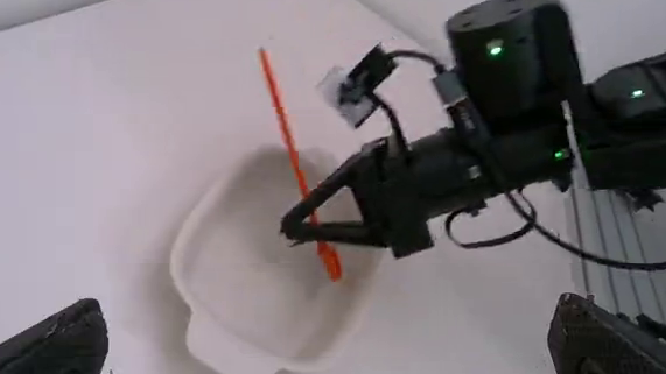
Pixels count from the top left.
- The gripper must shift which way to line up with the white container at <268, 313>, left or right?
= left
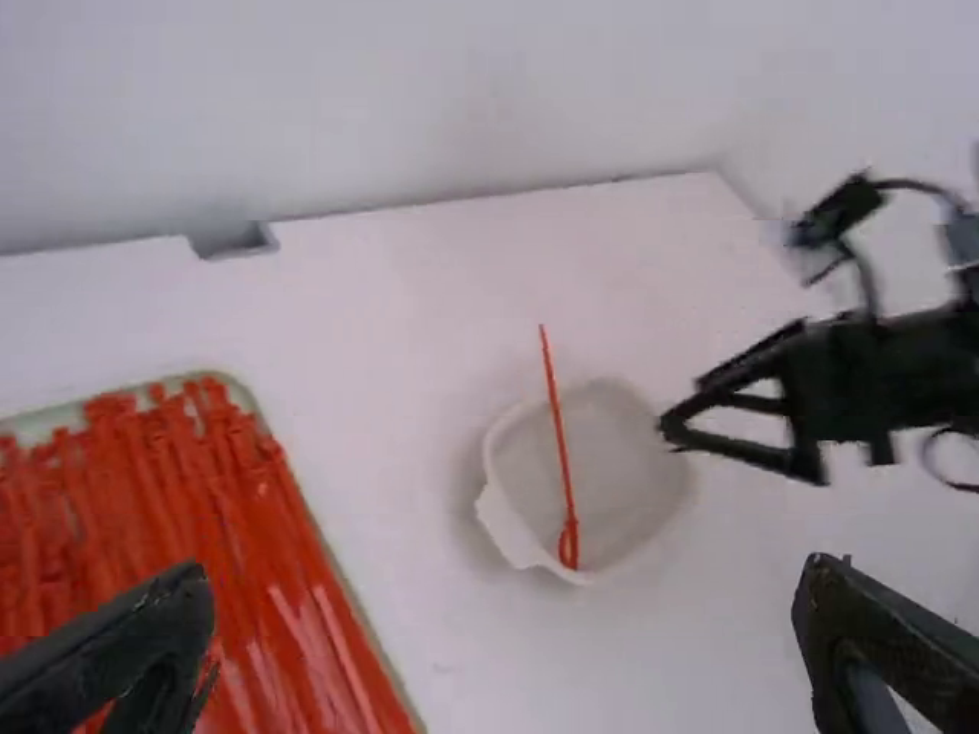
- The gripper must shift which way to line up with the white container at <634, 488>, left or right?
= right
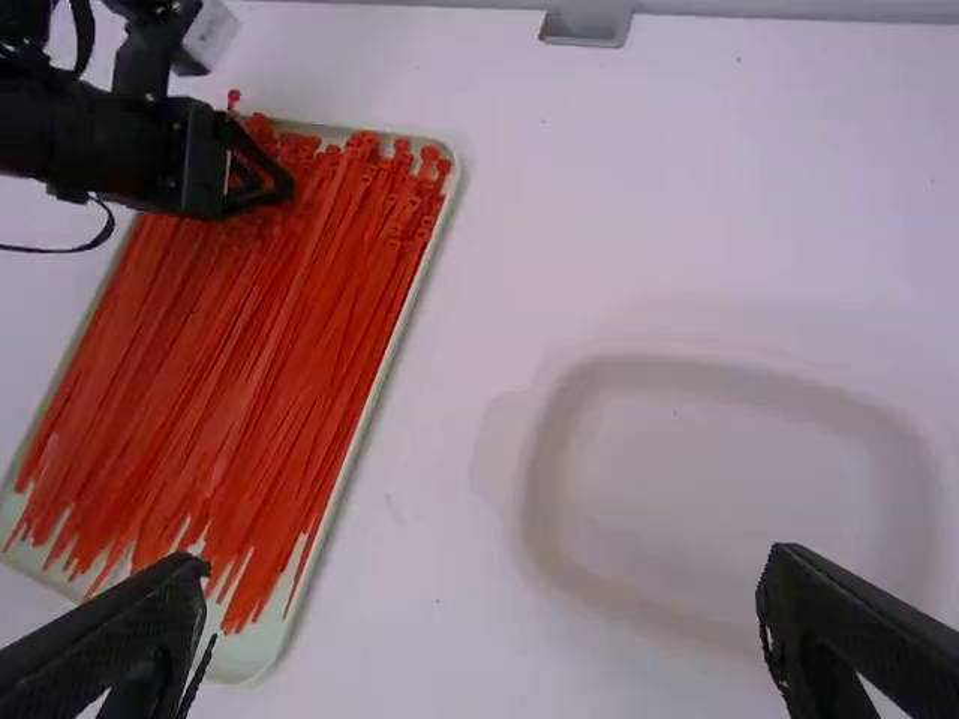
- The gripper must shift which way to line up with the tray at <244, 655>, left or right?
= left
